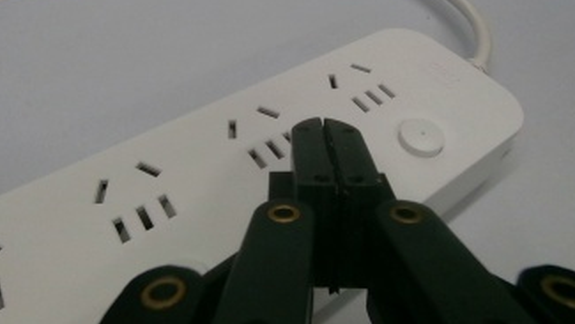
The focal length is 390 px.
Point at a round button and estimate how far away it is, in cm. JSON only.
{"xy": [420, 133], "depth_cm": 12.3}
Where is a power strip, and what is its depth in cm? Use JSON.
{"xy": [23, 266], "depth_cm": 9.2}
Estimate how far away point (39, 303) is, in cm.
8.7
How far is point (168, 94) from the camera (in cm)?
17.6
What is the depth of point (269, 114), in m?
0.130
